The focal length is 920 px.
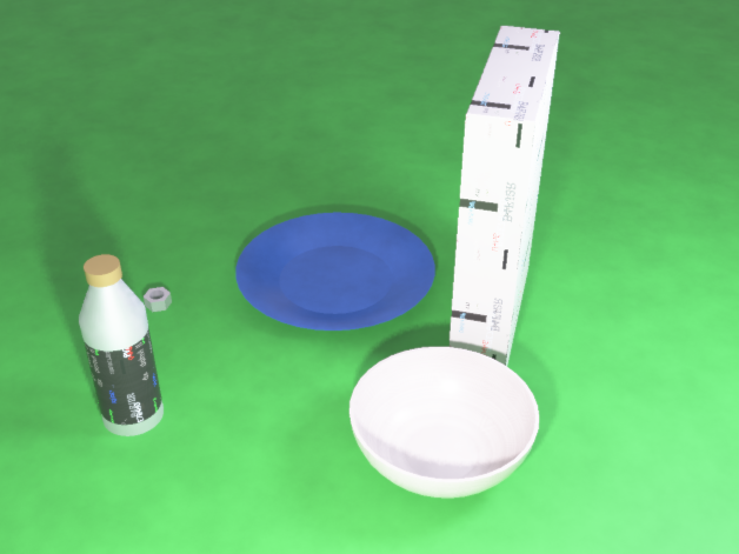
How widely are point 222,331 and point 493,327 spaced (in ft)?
0.97

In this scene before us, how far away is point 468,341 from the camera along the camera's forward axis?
913 mm

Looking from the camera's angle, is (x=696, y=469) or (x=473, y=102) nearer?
(x=473, y=102)

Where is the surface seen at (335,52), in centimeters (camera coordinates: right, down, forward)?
(-5.8, -38.7, 159.2)

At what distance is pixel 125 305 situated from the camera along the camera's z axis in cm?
80.0

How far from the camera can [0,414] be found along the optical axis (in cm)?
89.5

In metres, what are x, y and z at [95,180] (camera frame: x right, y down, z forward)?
(-0.370, -0.130, 1.247)

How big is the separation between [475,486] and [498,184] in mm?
258

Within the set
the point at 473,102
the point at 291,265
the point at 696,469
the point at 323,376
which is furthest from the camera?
the point at 291,265

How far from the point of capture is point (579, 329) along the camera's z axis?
1.00 metres

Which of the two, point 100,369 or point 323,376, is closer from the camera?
point 100,369

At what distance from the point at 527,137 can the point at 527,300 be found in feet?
1.02

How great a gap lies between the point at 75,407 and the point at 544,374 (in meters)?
0.47

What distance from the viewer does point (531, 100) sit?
789mm

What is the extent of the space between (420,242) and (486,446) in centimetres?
31.3

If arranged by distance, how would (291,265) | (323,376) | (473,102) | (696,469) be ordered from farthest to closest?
1. (291,265)
2. (323,376)
3. (696,469)
4. (473,102)

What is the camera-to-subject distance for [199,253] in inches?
43.76

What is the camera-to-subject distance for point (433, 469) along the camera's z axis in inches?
32.88

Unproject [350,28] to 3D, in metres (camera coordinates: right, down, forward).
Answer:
(-0.035, -0.451, 1.676)

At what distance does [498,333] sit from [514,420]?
0.298ft

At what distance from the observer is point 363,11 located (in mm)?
1746

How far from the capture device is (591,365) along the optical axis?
37.56 inches

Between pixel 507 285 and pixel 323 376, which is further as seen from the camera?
pixel 323 376
